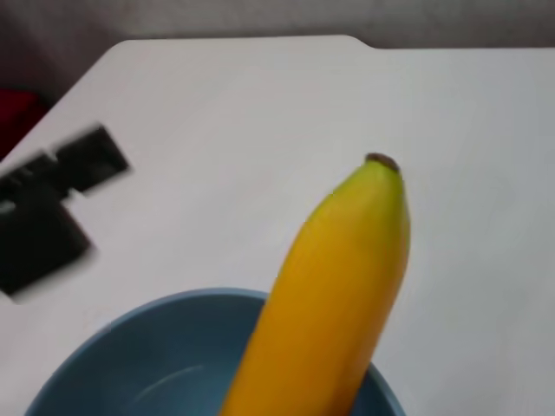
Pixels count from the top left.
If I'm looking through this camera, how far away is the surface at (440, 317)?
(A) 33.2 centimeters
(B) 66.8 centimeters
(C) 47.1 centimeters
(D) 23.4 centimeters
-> A
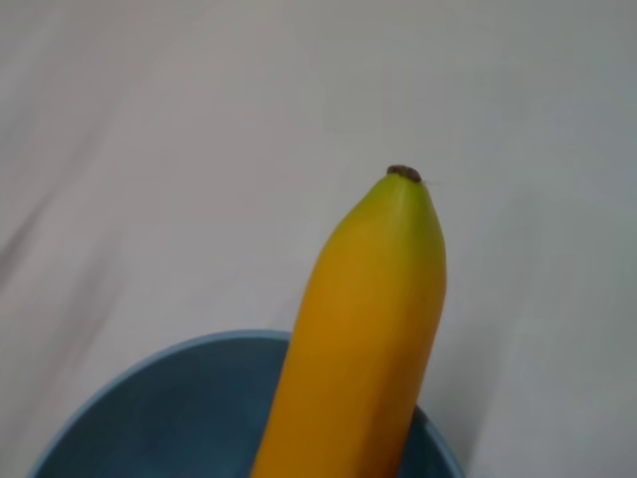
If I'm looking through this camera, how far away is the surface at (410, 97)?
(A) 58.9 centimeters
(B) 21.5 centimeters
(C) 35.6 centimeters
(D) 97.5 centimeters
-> C
